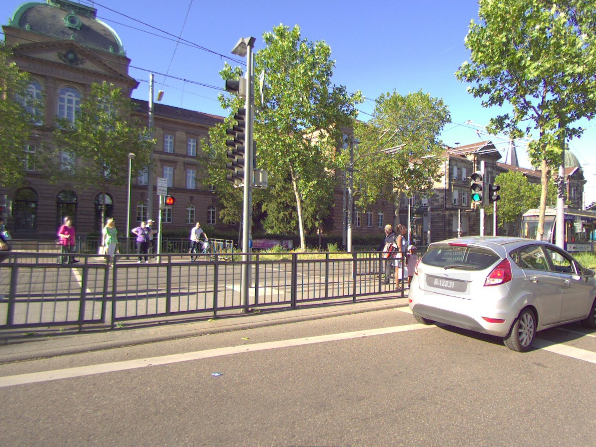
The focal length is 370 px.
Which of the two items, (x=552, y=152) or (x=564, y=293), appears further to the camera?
(x=552, y=152)

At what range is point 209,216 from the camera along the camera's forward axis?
54.4m

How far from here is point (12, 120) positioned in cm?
2155

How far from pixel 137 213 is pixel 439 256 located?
175 ft

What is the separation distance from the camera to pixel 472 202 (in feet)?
32.8

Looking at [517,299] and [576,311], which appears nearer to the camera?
[517,299]

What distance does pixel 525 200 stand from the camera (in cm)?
5779

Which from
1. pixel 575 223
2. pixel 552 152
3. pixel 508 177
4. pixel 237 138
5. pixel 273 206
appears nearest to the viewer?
pixel 237 138

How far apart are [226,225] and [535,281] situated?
5228 cm

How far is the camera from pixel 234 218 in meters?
48.9

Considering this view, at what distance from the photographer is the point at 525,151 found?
1416 centimetres

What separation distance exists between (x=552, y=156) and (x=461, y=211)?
5522cm

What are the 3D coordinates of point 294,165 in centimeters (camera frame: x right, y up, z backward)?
(-16, 315, -2078)

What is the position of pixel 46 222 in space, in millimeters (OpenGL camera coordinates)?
(-26684, 113, -40489)

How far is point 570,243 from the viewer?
865 inches

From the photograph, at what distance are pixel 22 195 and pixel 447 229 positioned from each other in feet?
208

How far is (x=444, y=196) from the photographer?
63.5 metres

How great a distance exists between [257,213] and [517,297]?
4839cm

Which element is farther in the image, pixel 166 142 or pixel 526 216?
pixel 166 142

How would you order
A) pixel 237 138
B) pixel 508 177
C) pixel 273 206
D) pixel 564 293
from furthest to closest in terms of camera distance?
pixel 508 177 > pixel 273 206 > pixel 237 138 > pixel 564 293

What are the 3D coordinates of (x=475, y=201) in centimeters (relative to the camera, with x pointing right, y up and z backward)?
(494, 58, -997)

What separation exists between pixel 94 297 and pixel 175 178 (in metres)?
46.7

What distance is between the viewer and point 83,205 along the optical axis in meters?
42.3
